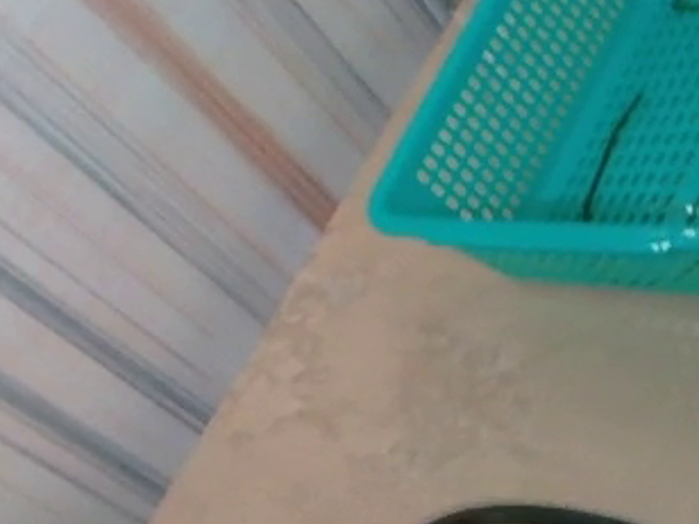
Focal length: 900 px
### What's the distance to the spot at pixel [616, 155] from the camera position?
~616 mm.

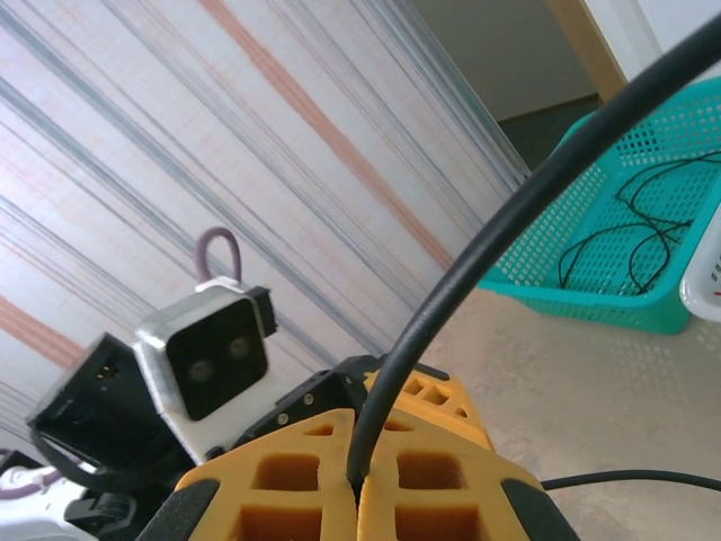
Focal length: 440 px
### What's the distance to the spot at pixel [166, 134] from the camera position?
~658 mm.

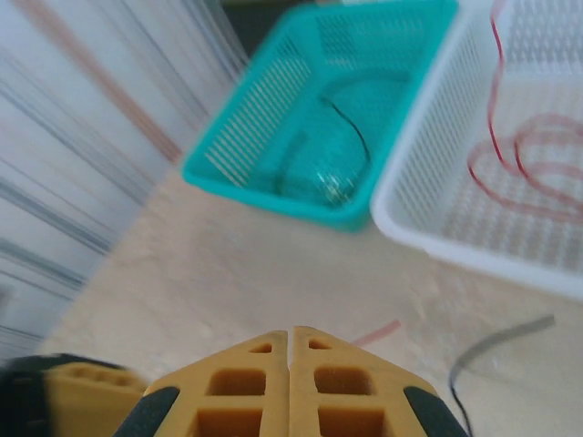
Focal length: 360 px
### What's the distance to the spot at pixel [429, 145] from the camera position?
~382 mm.

